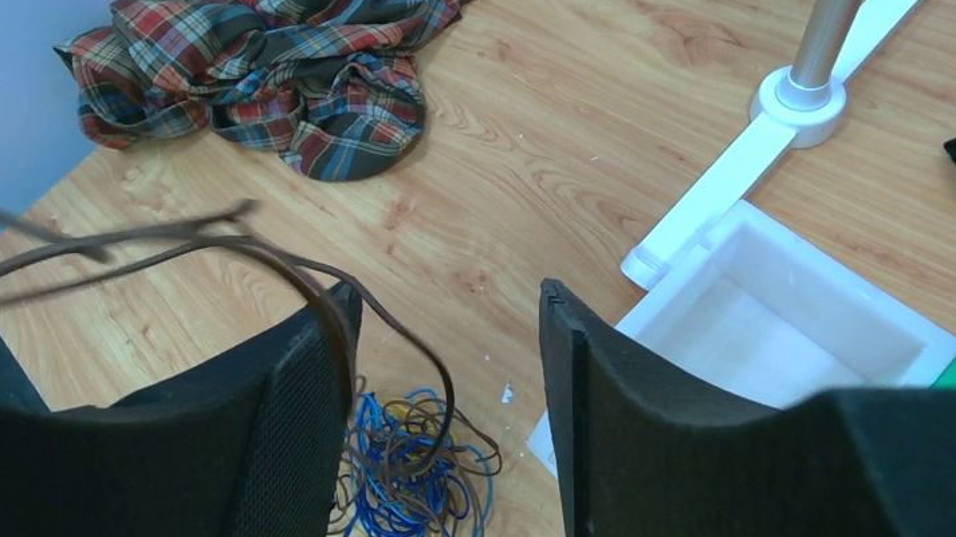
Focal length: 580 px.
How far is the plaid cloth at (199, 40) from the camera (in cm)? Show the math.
Real size ≈ 30.9 cm
Edge pixels: (71, 40), (429, 40)
Apparent size = 429 - 71 = 358 px
Distance = focal length × real size / apparent size = 580 × 30.9 / 358 = 50.1 cm
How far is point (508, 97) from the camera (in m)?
0.50
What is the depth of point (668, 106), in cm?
45.7
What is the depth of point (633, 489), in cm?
6.2
